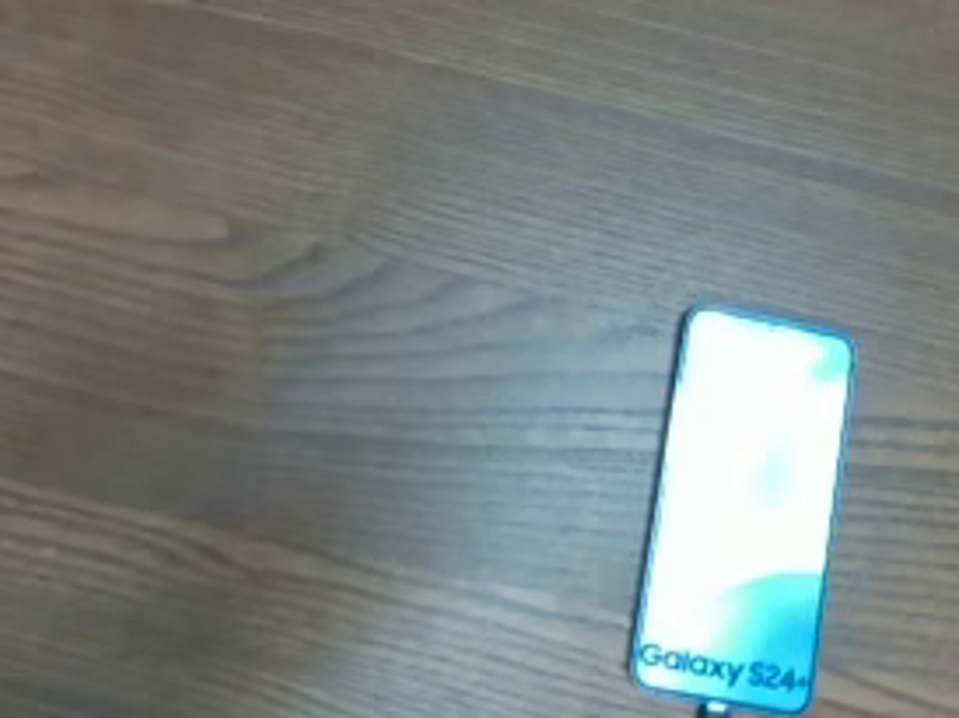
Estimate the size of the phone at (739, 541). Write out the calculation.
Real size ≈ 15.9 cm
Endpoints: (717, 702), (772, 317)
Apparent size = √((772 − 717)² + (702 − 317)²) = 389 px
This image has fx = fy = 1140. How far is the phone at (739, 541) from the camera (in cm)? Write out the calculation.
Distance = focal length × real size / apparent size = 1140 × 15.9 / 389 = 46.6 cm
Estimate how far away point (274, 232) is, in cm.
47.9
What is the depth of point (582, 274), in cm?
49.1
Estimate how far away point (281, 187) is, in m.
0.483
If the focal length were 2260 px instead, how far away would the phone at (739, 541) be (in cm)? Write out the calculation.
Distance = focal length × real size / apparent size = 2260 × 15.9 / 389 = 92.4 cm
